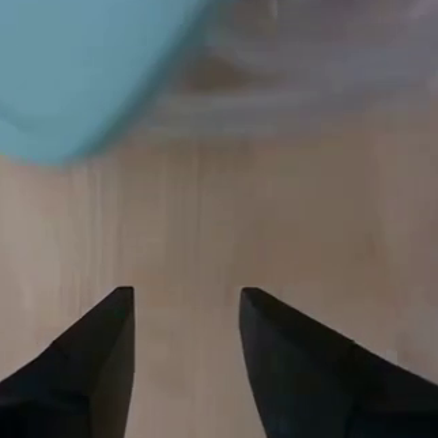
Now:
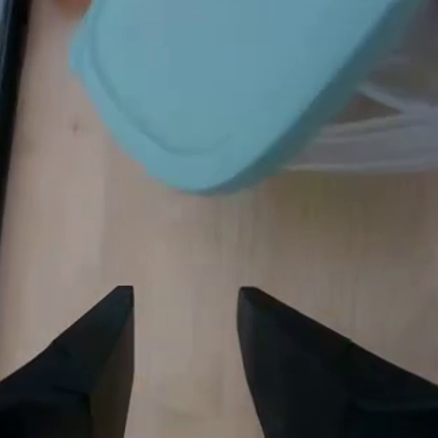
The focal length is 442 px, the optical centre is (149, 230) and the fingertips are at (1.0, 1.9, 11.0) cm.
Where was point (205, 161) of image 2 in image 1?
[48, 136]
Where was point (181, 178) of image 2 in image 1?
[26, 152]
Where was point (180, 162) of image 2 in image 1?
[21, 137]
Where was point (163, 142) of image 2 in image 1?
out of view
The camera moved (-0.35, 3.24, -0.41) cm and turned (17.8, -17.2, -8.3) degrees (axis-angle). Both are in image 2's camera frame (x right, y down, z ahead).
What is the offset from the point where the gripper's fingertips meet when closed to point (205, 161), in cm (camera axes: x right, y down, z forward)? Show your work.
In image 1: (48, 136)
Lens distortion: small
Corrected for the turn = (48, 136) rotated by (-17.8, 17.2, 8.3) degrees = (188, 272)
Shift in y = 272 - 161 = 111 px
Pixels from centre = 272 - 230 = 42 px
Depth = (focal length · move down - pixels from centre · move ahead) / shift = (442 · 3.24 - 42 · (-0.41)) / 111 = (1432.08 - (-17.22)) / 111 = 1449.3 / 111 = 13.1 cm
Right of the camera = (x - centre x) · depth / focal length = (205 - 149) · 13.1 / 442 = 1.7 cm
Down from the camera = (y - centre y) · depth / focal length = (161 - 230) · 13.1 / 442 = -2.0 cm
From the fingertips = (right, down, depth) - fingertips = (1.7, -2.0, 13.1) - (1.0, 1.9, 11.0) = (0.7, -3.9, 2.1) cm
Would closing now pinch that exact spot? no
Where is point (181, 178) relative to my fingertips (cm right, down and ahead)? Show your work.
In image 1: (26, 152)
Lens distortion: small
Corrected for the turn = (26, 152) rotated by (-17.8, 17.2, 8.3) degrees = (165, 285)
Shift in y = 285 - 178 = 107 px
Pixels from centre = 285 - 230 = 55 px
Depth = (focal length · move down - pixels from centre · move ahead) / shift = (442 · 3.24 - 55 · (-0.41)) / 107 = (1432.08 - (-22.55)) / 107 = 1454.63 / 107 = 13.6 cm
Right of the camera = (x - centre x) · depth / focal length = (181 - 149) · 13.6 / 442 = 1.0 cm
Down from the camera = (y - centre y) · depth / focal length = (178 - 230) · 13.6 / 442 = -1.6 cm
From the fingertips = (right, down, depth) - fingertips = (1.0, -1.6, 13.6) - (1.0, 1.9, 11.0) = (0.0, -3.5, 2.6) cm
Would closing now pinch that exact spot? no
